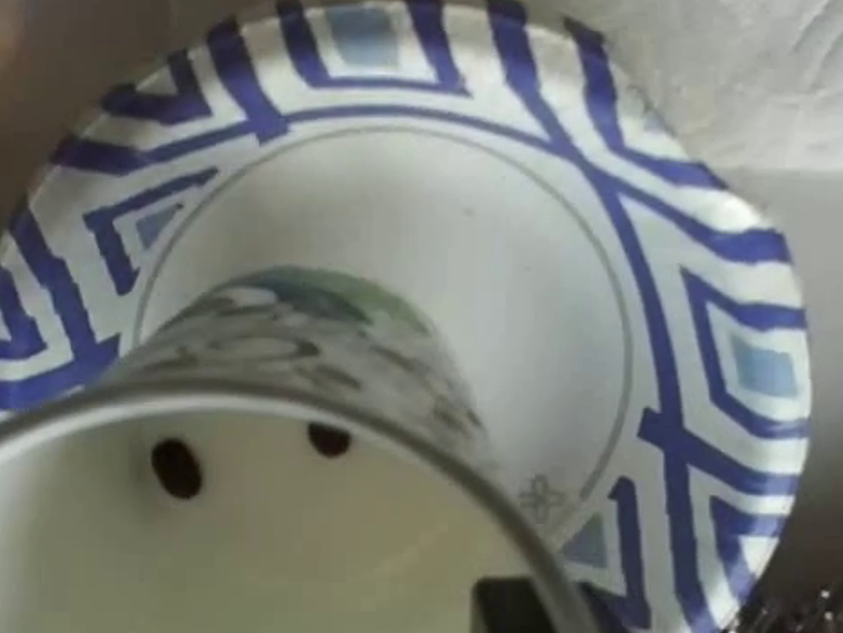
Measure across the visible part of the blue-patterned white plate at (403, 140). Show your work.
Physical span ≈ 13.4 cm
Edge pixels: (60, 145), (810, 413)
Apparent span = sqrt((810 - 60)^2 + (413 - 145)^2) = 796 px
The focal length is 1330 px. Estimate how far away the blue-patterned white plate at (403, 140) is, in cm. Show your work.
Distance from the camera = focal length * physical span / apparent span = 1330 * 13.4 / 796 = 22.4 cm
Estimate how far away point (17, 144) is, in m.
0.248
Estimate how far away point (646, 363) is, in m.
0.254
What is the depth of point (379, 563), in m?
0.231
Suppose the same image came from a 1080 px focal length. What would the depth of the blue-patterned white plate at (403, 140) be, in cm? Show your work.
Distance from the camera = focal length * physical span / apparent span = 1080 * 13.4 / 796 = 18.2 cm
